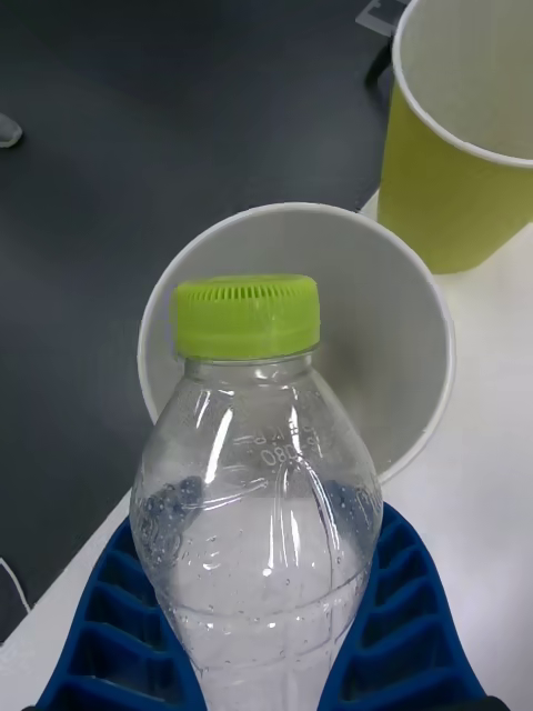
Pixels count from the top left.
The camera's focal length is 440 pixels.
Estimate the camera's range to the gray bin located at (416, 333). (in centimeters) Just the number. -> 31.8
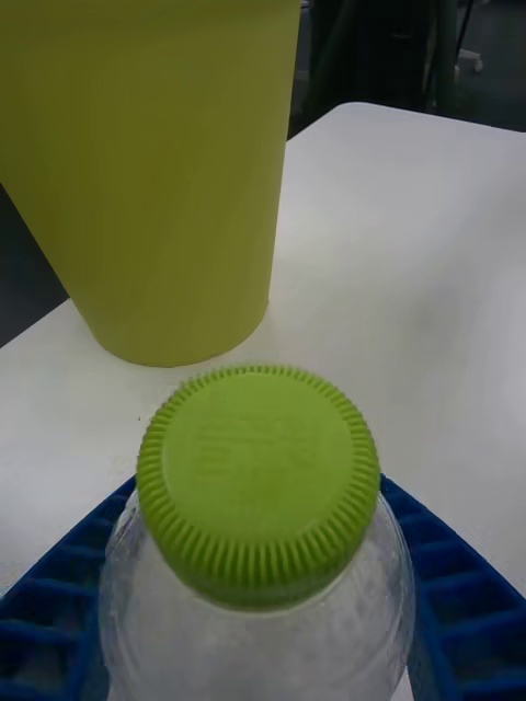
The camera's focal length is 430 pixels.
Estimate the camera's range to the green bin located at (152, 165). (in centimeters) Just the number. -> 20.3
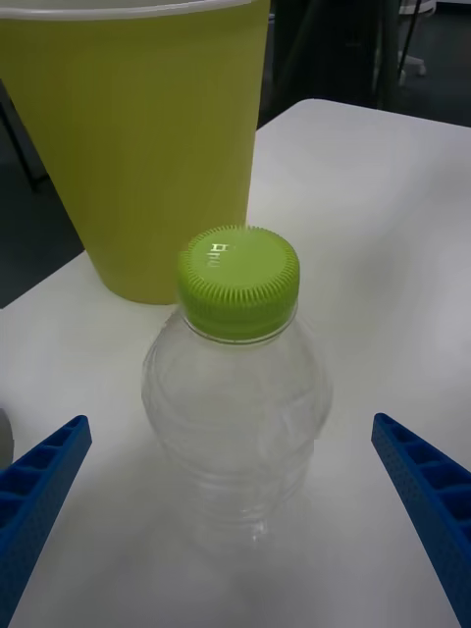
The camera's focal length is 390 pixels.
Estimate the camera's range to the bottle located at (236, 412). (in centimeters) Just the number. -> 11.2
